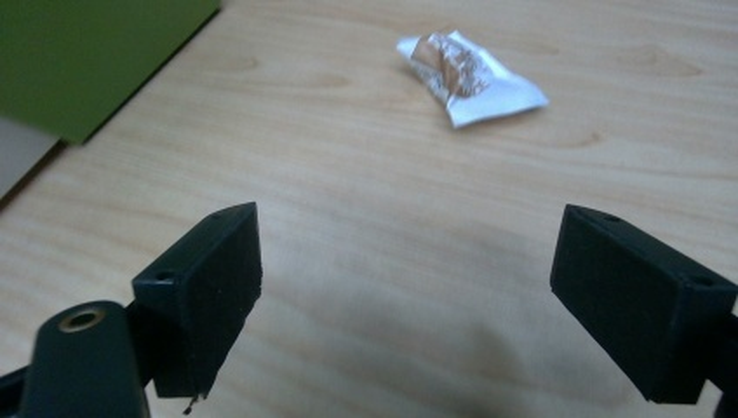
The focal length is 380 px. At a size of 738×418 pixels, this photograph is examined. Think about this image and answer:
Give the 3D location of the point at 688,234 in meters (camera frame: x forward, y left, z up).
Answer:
(0.136, -0.117, -0.009)

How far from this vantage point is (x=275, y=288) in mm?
128

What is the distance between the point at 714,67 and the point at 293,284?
0.229 meters

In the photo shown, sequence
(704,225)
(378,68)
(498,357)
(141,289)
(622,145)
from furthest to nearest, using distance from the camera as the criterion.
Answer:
(378,68)
(622,145)
(704,225)
(498,357)
(141,289)

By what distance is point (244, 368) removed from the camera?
0.114 m

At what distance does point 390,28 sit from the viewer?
8.33 inches

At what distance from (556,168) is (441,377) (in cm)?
9.7

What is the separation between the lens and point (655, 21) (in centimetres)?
21.1

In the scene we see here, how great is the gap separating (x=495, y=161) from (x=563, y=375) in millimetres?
83

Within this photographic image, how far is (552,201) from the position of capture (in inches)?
5.72

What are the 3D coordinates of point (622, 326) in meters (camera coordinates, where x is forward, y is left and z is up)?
(0.074, -0.050, -0.023)

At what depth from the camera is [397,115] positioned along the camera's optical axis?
6.79 inches

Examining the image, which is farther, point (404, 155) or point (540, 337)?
point (404, 155)

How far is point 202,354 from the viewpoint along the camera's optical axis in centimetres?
6.8

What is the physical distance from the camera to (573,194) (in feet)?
0.481

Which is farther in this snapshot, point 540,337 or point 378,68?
point 378,68

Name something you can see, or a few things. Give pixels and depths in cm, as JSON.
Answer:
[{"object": "green lid", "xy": [86, 53], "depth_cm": 15.6}, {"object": "packet", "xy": [470, 79], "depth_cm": 16.5}]

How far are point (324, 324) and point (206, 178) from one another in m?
0.080
